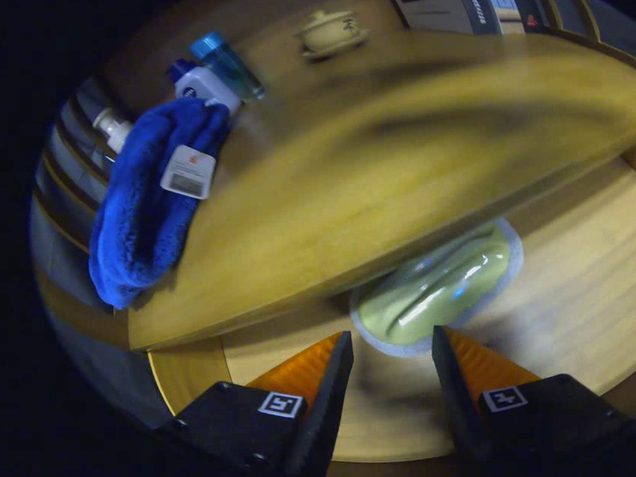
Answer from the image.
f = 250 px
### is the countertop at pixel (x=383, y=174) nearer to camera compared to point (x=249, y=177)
yes

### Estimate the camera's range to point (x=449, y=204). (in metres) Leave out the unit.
0.060

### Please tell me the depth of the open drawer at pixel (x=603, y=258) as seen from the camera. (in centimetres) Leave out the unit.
8.8

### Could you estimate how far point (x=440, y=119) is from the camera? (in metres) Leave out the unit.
0.077

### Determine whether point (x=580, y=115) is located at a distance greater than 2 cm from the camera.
yes

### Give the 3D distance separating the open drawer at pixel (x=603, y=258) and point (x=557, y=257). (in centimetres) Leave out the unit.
4.6

